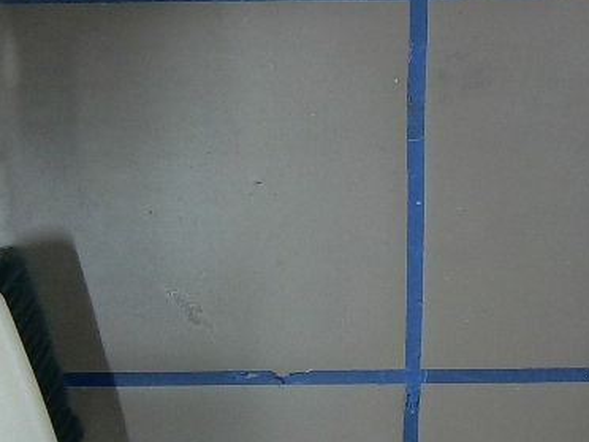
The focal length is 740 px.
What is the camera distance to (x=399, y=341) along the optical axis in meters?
0.466

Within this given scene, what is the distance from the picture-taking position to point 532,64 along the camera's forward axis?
0.403 meters

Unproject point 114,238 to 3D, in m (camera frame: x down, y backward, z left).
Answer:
(0.010, -0.461, 0.108)

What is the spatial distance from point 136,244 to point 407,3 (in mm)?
216

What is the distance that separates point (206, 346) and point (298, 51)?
195 mm

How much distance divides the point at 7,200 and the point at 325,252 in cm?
19.2

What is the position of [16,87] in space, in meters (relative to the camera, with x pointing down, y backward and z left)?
(-0.076, -0.436, 0.158)

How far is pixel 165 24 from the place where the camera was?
1.366 ft

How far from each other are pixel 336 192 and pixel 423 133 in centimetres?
6.2

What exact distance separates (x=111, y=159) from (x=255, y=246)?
0.324 feet

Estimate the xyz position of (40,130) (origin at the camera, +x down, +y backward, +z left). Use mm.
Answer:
(-53, -443, 147)

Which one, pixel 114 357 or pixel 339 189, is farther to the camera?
pixel 114 357

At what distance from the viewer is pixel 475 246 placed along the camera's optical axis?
44.1cm

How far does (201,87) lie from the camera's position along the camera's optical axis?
1.397 ft

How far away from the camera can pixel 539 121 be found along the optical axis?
413mm

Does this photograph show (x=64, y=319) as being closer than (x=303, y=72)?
No

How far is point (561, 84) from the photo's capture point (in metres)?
0.405

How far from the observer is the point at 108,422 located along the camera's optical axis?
50.3cm

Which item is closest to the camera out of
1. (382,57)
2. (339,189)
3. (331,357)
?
(382,57)

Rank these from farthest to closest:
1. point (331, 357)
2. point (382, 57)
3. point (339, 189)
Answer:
point (331, 357)
point (339, 189)
point (382, 57)

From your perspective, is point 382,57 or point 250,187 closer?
point 382,57

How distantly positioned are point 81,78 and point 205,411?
22.4 centimetres

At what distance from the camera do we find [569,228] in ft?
1.417
